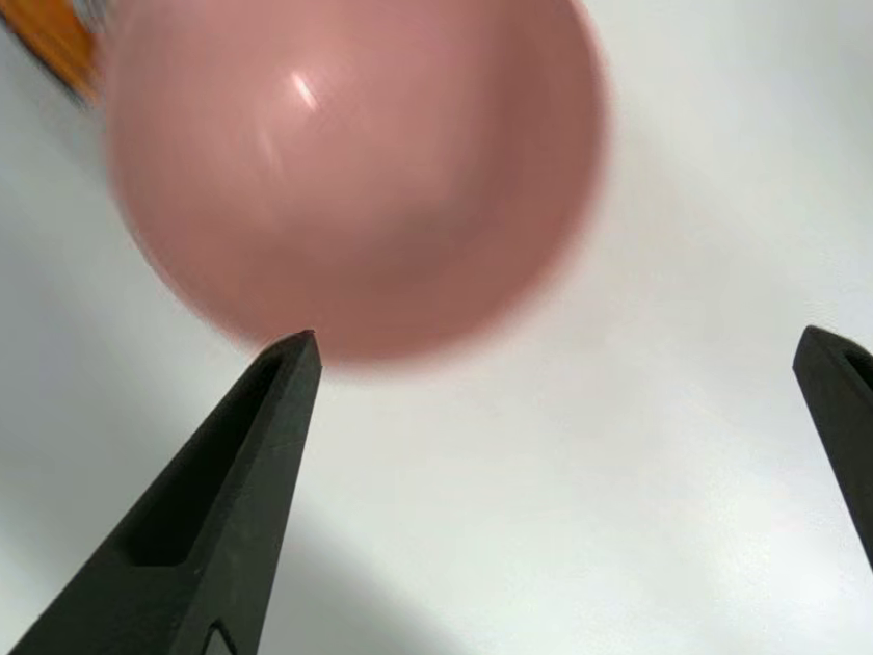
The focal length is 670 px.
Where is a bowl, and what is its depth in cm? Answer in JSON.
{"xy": [355, 166], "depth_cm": 25.8}
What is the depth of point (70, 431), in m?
0.271
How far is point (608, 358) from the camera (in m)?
0.285
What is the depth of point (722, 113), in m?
0.282
